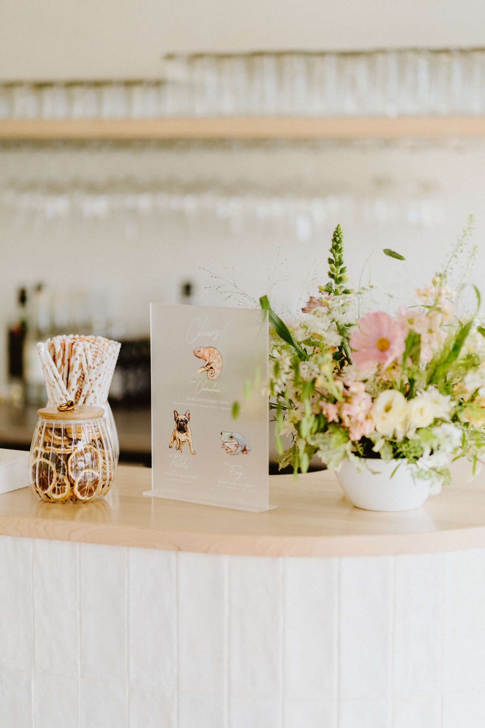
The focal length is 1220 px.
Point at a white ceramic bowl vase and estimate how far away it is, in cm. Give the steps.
Pixel: (382, 485)
Edges: (336, 477), (429, 493)
Apparent span = √((429 - 336)² + (493 - 477)²) = 94 px
True span ≈ 11.3 cm
Distance from the camera = focal length · true span / apparent span = 1220 · 11.3 / 94 = 146.7 cm
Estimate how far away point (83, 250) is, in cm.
323.0
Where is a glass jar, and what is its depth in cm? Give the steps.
Pixel: (71, 454)
Edges: (69, 502), (72, 403)
Apparent span = √((72 - 69)² + (502 - 403)²) = 99 px
True span ≈ 12.1 cm
Distance from the camera = focal length · true span / apparent span = 1220 · 12.1 / 99 = 149.1 cm
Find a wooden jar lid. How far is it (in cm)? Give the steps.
Pixel: (71, 413)
Edges: (38, 414), (104, 412)
Apparent span = √((104 - 38)² + (414 - 412)²) = 66 px
True span ≈ 8.1 cm
Distance from the camera = focal length · true span / apparent span = 1220 · 8.1 / 66 = 149.7 cm
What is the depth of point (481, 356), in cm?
141.4
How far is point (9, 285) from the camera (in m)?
3.30
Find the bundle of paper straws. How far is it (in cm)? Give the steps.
Pixel: (78, 368)
Edges: (43, 372), (115, 364)
Apparent span = √((115 - 43)² + (372 - 364)²) = 72 px
True span ≈ 9.0 cm
Distance from the camera = focal length · true span / apparent span = 1220 · 9.0 / 72 = 152.5 cm
